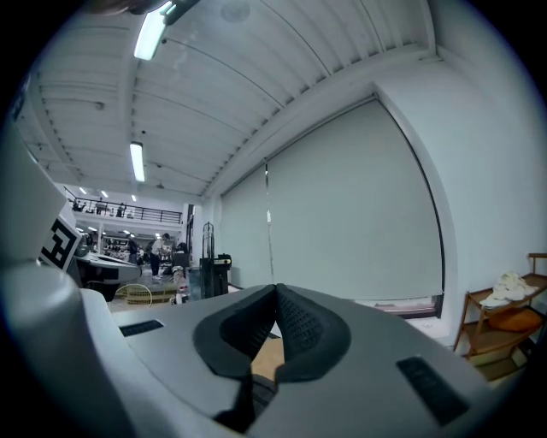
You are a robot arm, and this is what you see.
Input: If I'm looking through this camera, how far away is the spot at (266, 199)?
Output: 2.169 metres.
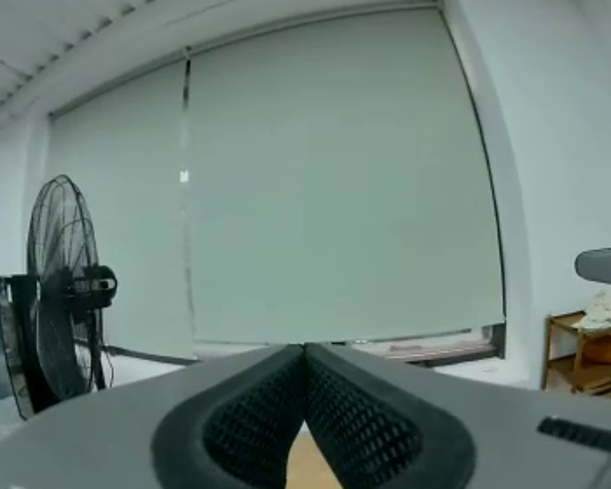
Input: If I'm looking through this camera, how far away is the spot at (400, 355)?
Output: 1.552 metres.
